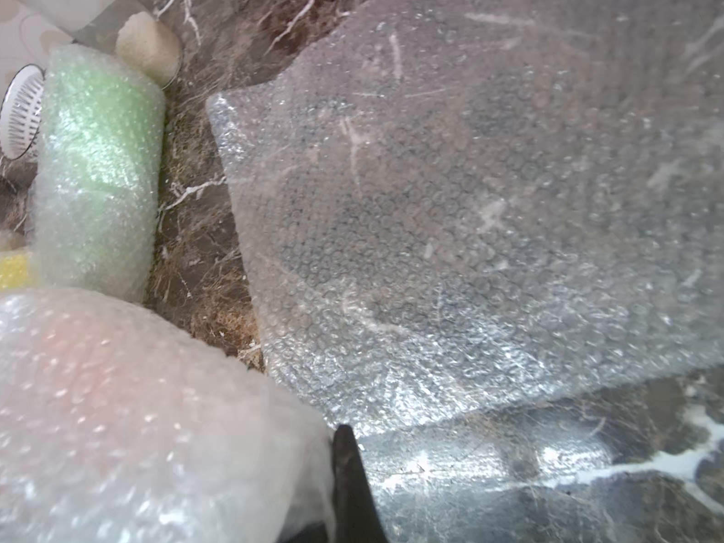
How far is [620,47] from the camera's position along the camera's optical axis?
0.674ft

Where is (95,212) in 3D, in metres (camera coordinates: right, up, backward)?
(-0.253, 0.052, -0.266)

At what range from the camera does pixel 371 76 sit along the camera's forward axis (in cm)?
25.7

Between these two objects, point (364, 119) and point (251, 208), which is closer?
point (364, 119)

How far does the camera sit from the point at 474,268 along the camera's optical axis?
222mm

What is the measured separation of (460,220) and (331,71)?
168mm

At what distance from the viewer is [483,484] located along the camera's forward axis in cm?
21.2

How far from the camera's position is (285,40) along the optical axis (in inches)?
11.35

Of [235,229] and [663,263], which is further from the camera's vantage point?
[235,229]

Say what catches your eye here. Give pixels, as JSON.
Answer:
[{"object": "wrap", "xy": [108, 399]}]

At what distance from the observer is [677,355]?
0.187m

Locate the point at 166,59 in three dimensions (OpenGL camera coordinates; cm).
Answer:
(-21.9, 22.1, -32.1)

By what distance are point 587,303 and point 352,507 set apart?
0.195 meters

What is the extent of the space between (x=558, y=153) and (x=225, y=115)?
294 millimetres

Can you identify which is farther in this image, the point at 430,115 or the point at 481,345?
the point at 430,115

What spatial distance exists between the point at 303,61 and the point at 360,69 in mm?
59

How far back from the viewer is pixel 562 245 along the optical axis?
207 millimetres

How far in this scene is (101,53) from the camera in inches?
10.25
